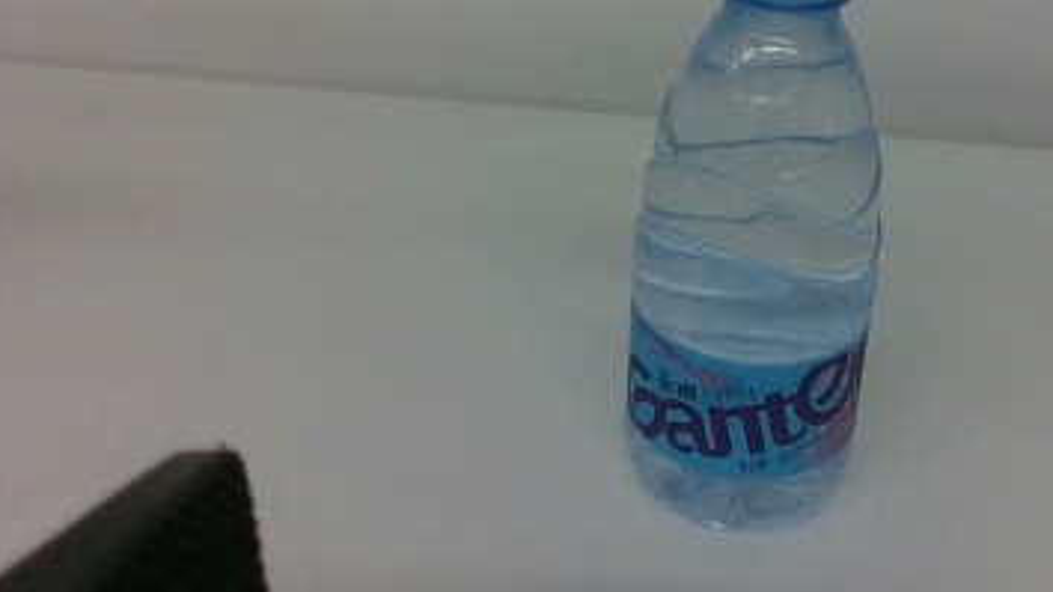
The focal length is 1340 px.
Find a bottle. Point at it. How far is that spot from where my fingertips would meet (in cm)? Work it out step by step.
Where the fingertips would meet: at (764, 569), depth ≈ 11.9 cm
Bottle: at (757, 224), depth ≈ 33.0 cm
Forward = object depth - fingertip depth = 33.0 - 11.9 = 21.1 cm
Right of the fingertips ≈ 1.1 cm
Down from the fingertips ≈ -2.8 cm
Total distance = sqrt(forward^2 + right^2 + down^2) = sqrt(21.1^2 + 1.1^2 + (-2.8)^2) = 21.3 cm
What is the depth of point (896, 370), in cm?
45.8
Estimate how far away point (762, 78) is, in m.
0.315
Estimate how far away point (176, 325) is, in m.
0.443
